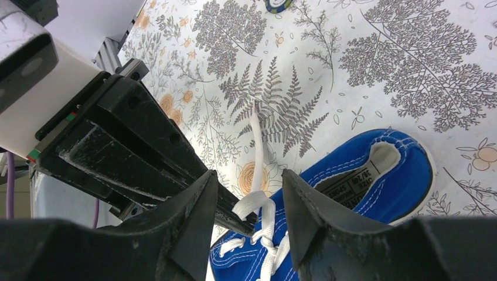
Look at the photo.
With respect to the gripper tips, the lateral displacement of the blue sneaker is 0.074 m to the right.
